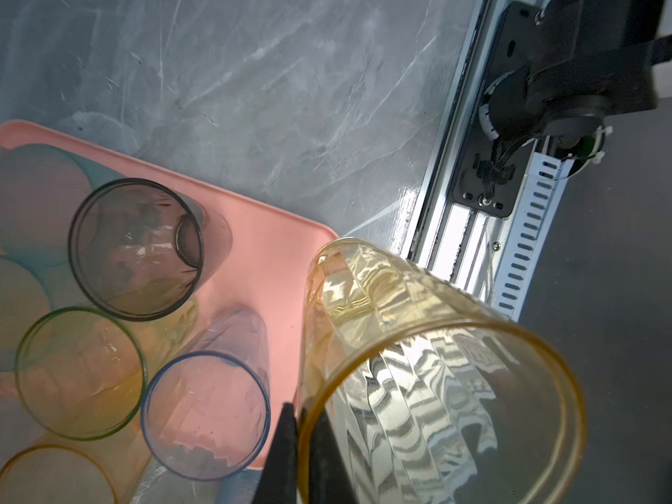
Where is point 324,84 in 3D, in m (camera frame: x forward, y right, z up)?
(0.317, -0.015, 0.167)

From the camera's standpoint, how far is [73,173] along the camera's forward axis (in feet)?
0.61

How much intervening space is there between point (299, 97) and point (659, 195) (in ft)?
1.34

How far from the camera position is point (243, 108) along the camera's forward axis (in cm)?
30.8

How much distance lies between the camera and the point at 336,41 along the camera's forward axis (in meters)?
0.32

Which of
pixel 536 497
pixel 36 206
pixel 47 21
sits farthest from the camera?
pixel 47 21

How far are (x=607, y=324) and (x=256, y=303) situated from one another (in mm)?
404

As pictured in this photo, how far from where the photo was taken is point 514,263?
36.0cm

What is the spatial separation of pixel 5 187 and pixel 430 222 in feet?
1.21

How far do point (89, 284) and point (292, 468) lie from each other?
0.18 metres

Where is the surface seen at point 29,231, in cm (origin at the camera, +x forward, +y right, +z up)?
(18.6, -21.4, 1.3)

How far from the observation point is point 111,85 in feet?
0.95

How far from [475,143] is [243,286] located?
288mm

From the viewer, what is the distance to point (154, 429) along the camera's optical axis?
185 millimetres

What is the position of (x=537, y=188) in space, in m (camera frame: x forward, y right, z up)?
(0.355, 0.219, 0.066)

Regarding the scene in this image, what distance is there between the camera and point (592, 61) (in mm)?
203

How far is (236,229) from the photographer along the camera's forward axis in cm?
31.3

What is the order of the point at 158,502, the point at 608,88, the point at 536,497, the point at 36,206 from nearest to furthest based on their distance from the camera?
the point at 536,497
the point at 36,206
the point at 608,88
the point at 158,502

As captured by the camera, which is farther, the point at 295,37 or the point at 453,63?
the point at 453,63

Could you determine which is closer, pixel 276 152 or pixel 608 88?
pixel 608 88

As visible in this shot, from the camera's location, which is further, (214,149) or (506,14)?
(506,14)

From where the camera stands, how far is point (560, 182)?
1.172ft

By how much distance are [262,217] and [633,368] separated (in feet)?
1.50
